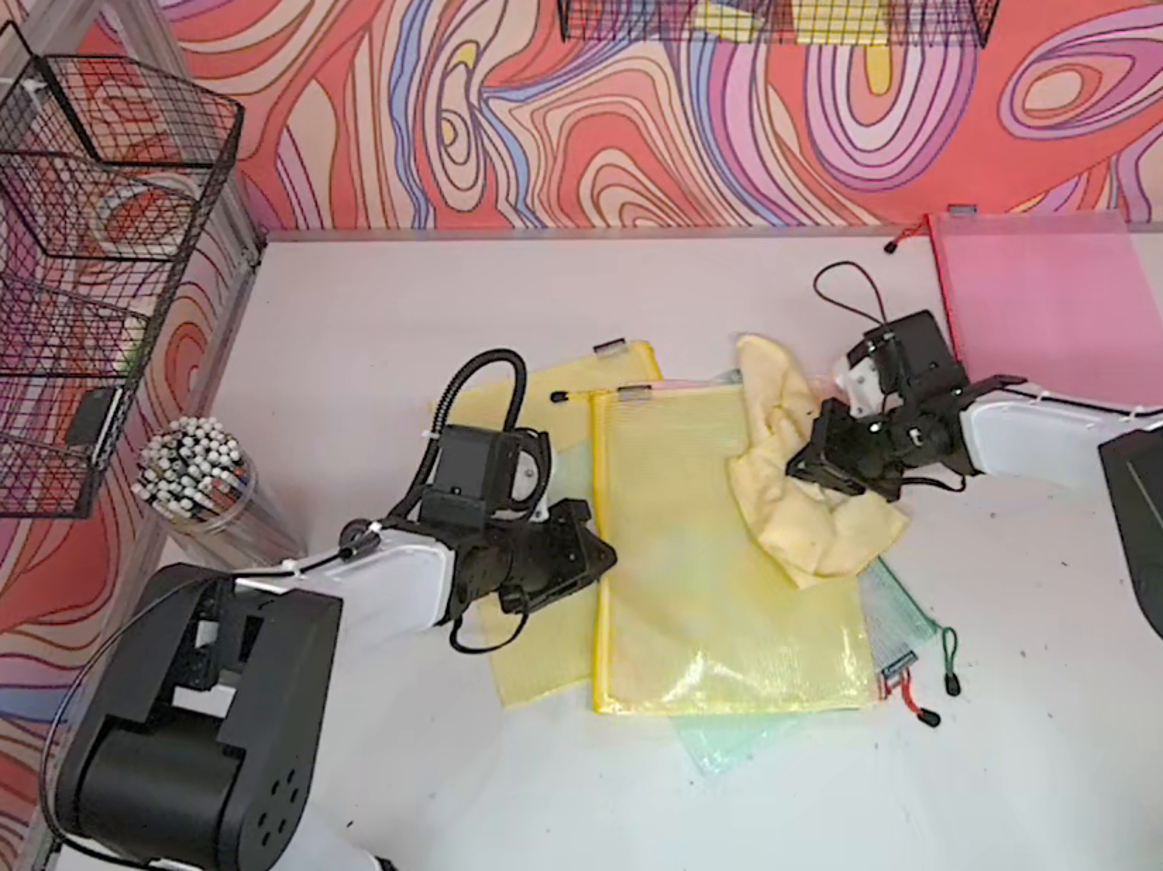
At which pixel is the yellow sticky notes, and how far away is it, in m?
(825, 20), 0.845 m
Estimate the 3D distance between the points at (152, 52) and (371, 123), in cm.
22.1
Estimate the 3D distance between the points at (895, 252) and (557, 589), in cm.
59.2
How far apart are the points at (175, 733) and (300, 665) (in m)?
0.062
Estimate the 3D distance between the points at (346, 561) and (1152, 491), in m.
0.447
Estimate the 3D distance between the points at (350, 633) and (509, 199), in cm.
74.6
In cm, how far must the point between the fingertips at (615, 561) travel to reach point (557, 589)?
10.0
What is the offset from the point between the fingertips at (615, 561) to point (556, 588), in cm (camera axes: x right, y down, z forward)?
-4.1, 0.1, -9.4
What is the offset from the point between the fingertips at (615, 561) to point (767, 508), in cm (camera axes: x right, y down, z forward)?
14.0, -4.2, 3.7
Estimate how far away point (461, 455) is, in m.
0.767
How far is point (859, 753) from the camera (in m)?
0.855
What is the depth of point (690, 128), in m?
1.167
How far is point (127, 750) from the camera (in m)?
0.461
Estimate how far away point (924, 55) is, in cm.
109.9
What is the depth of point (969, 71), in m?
1.117
